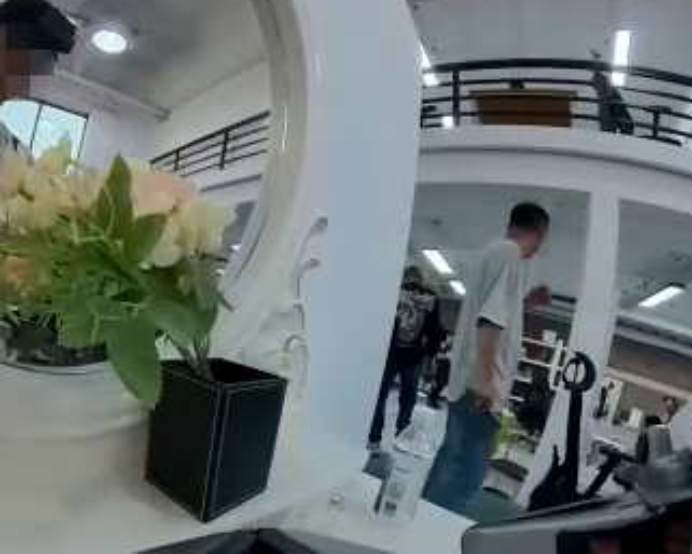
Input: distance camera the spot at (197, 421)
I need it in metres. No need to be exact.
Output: Looks like 0.21 metres.
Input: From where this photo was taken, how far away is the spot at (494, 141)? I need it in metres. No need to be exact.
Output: I'd estimate 2.67 metres.
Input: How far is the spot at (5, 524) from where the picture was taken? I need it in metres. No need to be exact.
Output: Maybe 0.10 metres.
